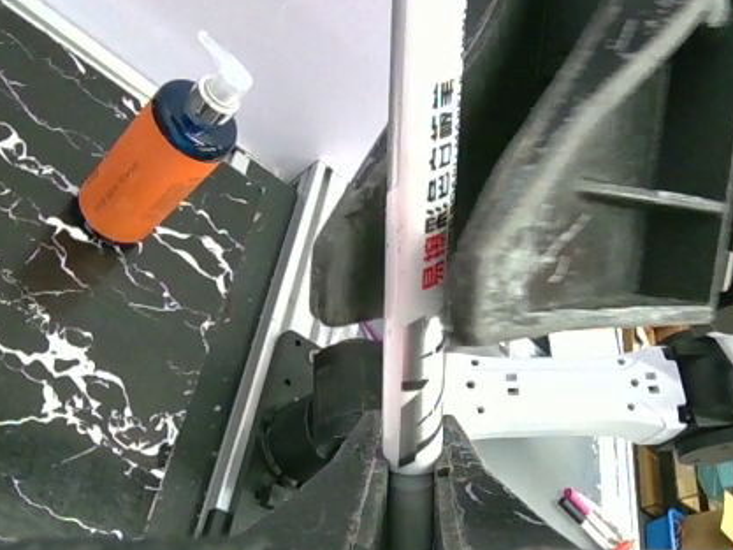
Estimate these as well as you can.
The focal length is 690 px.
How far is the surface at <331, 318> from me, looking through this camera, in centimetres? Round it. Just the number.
11
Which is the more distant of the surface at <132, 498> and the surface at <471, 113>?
surface at <132, 498>
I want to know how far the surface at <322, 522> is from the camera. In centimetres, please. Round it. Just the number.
9
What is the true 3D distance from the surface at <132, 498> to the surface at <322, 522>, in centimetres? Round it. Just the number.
41
